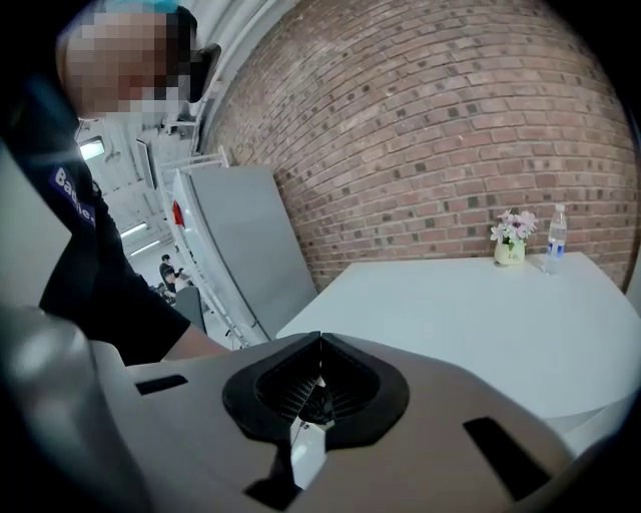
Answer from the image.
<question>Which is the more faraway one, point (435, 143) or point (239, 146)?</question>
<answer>point (239, 146)</answer>
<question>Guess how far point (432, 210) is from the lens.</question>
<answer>21 inches</answer>
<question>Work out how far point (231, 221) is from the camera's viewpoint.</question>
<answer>27 inches</answer>
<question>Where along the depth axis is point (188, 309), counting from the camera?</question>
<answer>29 inches</answer>
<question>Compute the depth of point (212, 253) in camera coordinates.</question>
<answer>24 inches</answer>
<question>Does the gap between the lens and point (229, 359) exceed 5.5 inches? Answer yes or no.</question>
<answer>no</answer>
